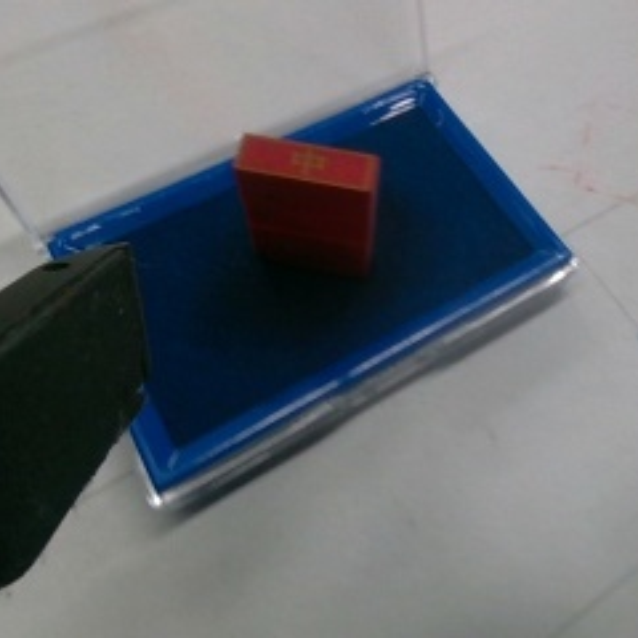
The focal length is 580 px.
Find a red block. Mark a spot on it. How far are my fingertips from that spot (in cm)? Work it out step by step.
Where the fingertips would meet: at (416, 294), depth ≈ 10.8 cm
Red block: at (307, 203), depth ≈ 14.7 cm
Ahead = object depth - fingertip depth = 14.7 - 10.8 = 3.9 cm
Right of the fingertips ≈ -2.6 cm
Down from the fingertips ≈ -2.5 cm
Straight-line distance = sqrt(ahead^2 + right^2 + down^2) = sqrt(3.9^2 + (-2.6)^2 + (-2.5)^2) = 5.3 cm
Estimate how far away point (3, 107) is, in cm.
20.5
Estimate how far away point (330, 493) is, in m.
0.16
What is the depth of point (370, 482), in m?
0.16
